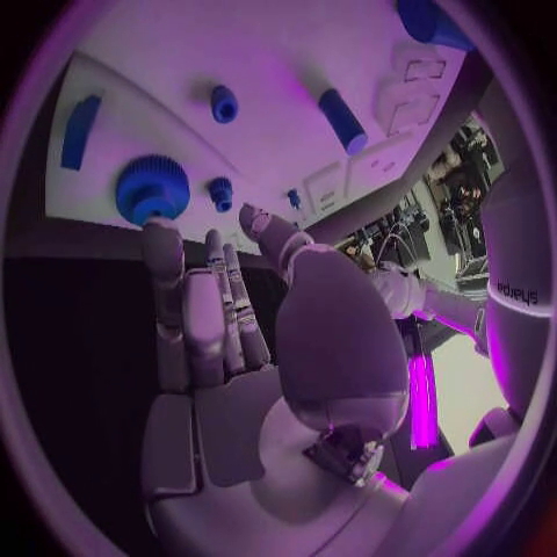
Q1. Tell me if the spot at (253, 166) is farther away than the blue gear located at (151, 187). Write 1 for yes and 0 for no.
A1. 1

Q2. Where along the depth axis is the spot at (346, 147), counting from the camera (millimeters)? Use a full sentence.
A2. Looking through the camera, the spot at (346, 147) is about 82mm away.

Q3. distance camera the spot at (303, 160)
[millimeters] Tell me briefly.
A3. The spot at (303, 160) is at a depth of 146mm.

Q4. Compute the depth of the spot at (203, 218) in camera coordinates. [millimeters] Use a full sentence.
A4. The estimated depth of the spot at (203, 218) from the camera is 172mm.

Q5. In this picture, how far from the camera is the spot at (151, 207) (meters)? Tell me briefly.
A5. The camera is separated from the spot at (151, 207) by 0.096m.

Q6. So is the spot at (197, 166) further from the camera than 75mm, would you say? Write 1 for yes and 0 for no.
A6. 1

